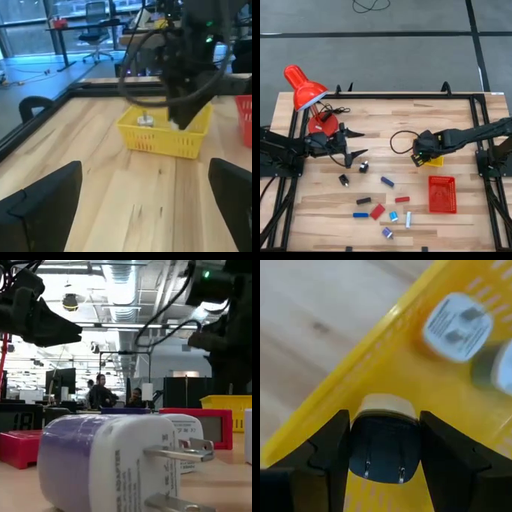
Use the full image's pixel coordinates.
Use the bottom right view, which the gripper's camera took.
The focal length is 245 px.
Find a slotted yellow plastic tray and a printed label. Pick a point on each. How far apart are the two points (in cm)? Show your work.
Slotted yellow plastic tray: at (345, 393), depth: about 16.0 cm
Printed label: at (456, 327), depth: about 12.0 cm
Difference across the image: about 6.7 cm
Depth difference = 16.0 - 12.0 = 4.0 cm
Total distance = sqrt(difference across the image^2 + depth difference^2) = sqrt(6.7^2 + 4.0^2) = 7.8 cm
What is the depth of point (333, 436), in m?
0.078
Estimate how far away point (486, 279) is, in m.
0.131
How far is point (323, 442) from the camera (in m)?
0.074
